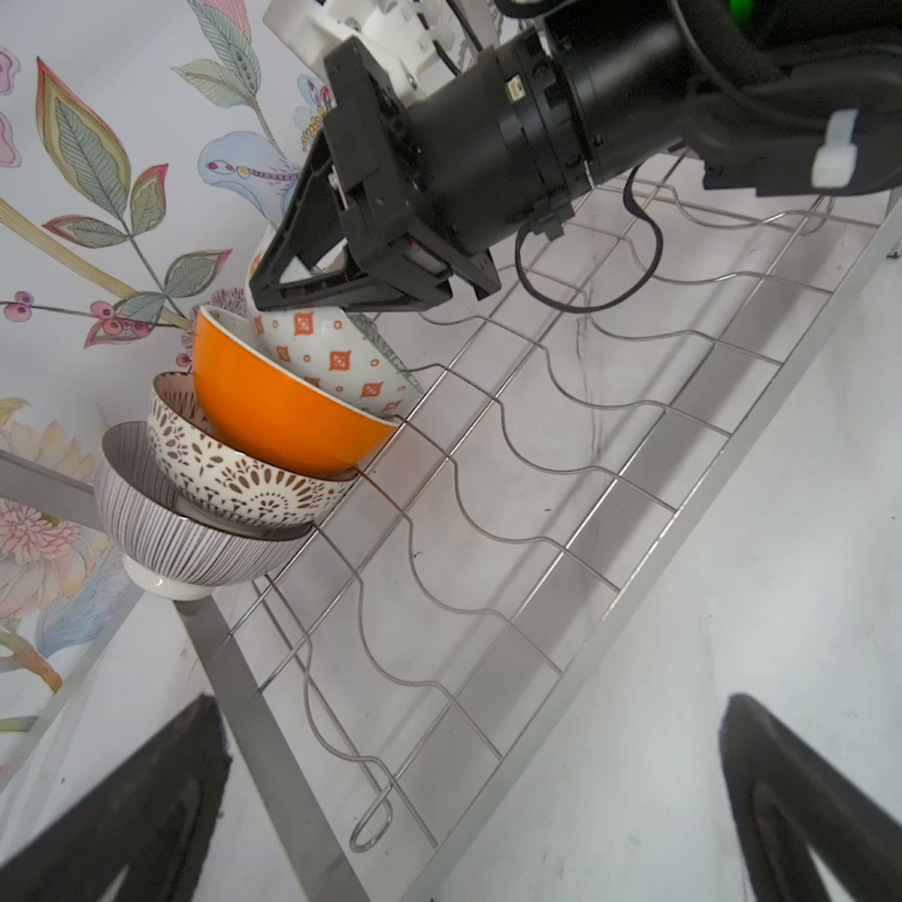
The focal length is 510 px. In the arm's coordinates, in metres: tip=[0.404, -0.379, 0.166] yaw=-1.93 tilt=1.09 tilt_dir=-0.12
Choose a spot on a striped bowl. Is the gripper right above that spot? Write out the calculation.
Striped bowl: pixel (180, 539)
Where the gripper would land: (625, 759)
Error right in the picture ≈ -0.164 m
Error up in the picture ≈ 0.081 m
Picture right, in the arm's axes = (cos(yaw), sin(yaw)) = (cos(-1.93), sin(-1.93)) = (-0.352, -0.936)
Picture up, in the arm's axes = (-sin(yaw), cos(yaw)) = (0.936, -0.352)
Move = error right × picture right + error up × picture up = -0.164 × (-0.352, -0.936) + 0.081 × (0.936, -0.352) = (0.134, 0.125) m
Target = tip + move = (0.404, -0.379) + (0.134, 0.125) = (0.538, -0.254) m
Distance to move = √(0.134² + 0.125²) = 0.183 m
Lined up (within 0.02 m)? 0.183 ≥ 0.02, so no
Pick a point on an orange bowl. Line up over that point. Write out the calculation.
Orange bowl: pixel (275, 397)
Where the gripper would land: (625, 759)
Error right in the picture ≈ -0.114 m
Error up in the picture ≈ 0.133 m
Picture right, in the arm's axes = (cos(yaw), sin(yaw)) = (cos(-1.93), sin(-1.93)) = (-0.352, -0.936)
Picture up, in the arm's axes = (-sin(yaw), cos(yaw)) = (0.936, -0.352)
Move = error right × picture right + error up × picture up = -0.114 × (-0.352, -0.936) + 0.133 × (0.936, -0.352) = (0.165, 0.060) m
Target = tip + move = (0.404, -0.379) + (0.165, 0.060) = (0.569, -0.319) m
Distance to move = √(0.165² + 0.060²) = 0.176 m
Lined up before moving (within 0.02 m)? 0.176 ≥ 0.02, so no
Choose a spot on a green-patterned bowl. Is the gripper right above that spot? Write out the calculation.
Green-patterned bowl: pixel (336, 359)
Where the gripper would land: (625, 759)
Error right in the picture ≈ -0.089 m
Error up in the picture ≈ 0.151 m
Picture right, in the arm's axes = (cos(yaw), sin(yaw)) = (cos(-1.93), sin(-1.93)) = (-0.352, -0.936)
Picture up, in the arm's axes = (-sin(yaw), cos(yaw)) = (0.936, -0.352)
Move = error right × picture right + error up × picture up = -0.089 × (-0.352, -0.936) + 0.151 × (0.936, -0.352) = (0.173, 0.030) m
Target = tip + move = (0.404, -0.379) + (0.173, 0.030) = (0.577, -0.349) m
Distance to move = √(0.173² + 0.030²) = 0.176 m
Lined up (within 0.02 m)? 0.176 ≥ 0.02, so no
